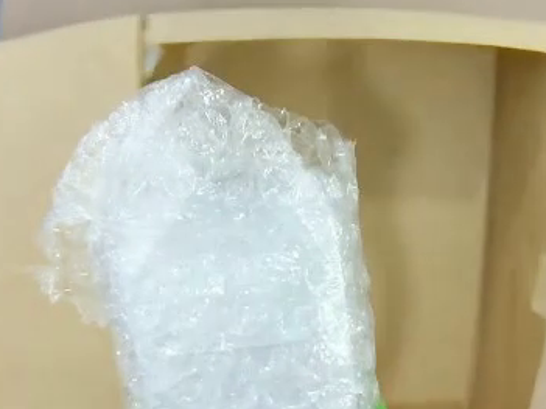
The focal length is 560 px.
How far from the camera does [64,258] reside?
0.113m

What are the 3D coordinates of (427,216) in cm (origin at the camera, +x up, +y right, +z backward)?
(-0.6, 9.0, -32.3)

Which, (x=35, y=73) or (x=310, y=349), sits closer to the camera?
(x=310, y=349)

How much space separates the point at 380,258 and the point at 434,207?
0.044m

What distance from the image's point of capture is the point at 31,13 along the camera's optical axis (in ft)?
1.040

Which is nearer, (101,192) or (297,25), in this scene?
(101,192)

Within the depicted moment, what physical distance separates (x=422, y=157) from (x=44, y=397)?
252mm

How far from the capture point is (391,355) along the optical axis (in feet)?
1.099

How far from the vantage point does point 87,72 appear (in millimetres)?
240

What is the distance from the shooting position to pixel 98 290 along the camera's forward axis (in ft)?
0.367

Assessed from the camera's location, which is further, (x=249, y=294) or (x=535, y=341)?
(x=535, y=341)

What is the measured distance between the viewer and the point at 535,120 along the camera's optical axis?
0.256 meters

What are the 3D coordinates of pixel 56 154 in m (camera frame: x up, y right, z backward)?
(0.024, -0.100, -0.251)

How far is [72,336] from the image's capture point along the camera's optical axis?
267 mm

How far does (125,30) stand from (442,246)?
213 mm

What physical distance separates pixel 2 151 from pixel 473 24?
0.230 m

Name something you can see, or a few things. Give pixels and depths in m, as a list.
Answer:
- box floor [437, 182]: 0.320 m

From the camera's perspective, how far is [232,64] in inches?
12.35
